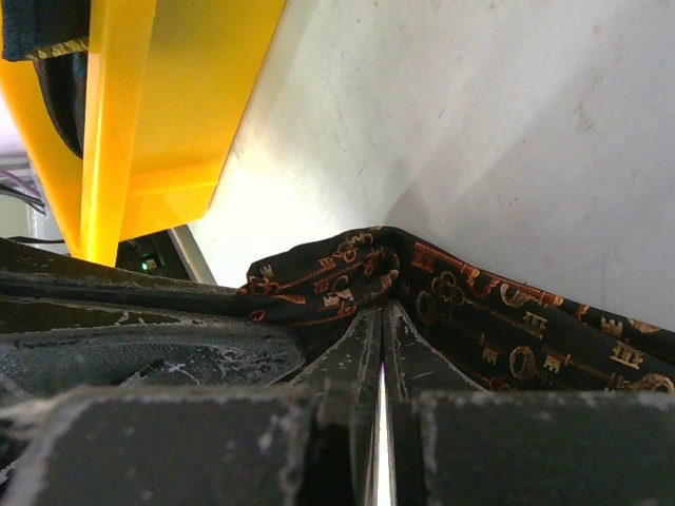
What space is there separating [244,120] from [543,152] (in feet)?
0.449

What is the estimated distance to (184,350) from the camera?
11.1cm

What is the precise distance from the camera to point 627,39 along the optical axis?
0.283 feet

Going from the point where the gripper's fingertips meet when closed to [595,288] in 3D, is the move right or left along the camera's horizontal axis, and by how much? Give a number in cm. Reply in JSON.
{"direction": "right", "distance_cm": 4.7}

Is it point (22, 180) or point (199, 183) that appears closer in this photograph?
point (199, 183)

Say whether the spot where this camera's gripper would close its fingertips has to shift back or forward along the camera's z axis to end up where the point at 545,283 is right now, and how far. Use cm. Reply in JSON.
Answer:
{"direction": "back", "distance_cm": 3.6}

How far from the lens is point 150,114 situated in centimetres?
16.5

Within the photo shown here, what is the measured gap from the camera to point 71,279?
4.29 inches

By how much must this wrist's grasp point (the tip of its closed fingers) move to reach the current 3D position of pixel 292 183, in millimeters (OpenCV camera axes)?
(-32, -46, 38)

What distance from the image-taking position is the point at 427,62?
0.407ft

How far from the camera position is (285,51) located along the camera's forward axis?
0.169 meters

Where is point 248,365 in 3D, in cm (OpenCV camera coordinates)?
(-2.3, 2.9, 12.1)

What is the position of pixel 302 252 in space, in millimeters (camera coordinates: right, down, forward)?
(-10, 0, 136)

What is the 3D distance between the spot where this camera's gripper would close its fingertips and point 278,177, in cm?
7.7

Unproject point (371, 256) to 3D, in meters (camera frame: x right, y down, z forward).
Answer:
(0.011, 0.001, 0.141)

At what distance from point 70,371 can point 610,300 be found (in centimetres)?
12.2

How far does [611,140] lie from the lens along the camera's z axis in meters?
0.093

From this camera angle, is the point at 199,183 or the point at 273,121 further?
the point at 199,183

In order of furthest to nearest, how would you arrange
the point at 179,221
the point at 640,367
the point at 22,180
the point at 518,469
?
the point at 22,180, the point at 179,221, the point at 640,367, the point at 518,469

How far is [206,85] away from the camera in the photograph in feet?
0.556

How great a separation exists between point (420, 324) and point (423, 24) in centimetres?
8.6

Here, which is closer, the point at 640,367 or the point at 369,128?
the point at 640,367

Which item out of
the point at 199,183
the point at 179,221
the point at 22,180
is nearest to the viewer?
the point at 199,183

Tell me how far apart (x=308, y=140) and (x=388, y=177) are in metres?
0.042

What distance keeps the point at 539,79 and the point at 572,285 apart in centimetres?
5.0

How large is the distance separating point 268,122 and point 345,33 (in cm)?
5.6

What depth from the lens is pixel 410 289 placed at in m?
0.140
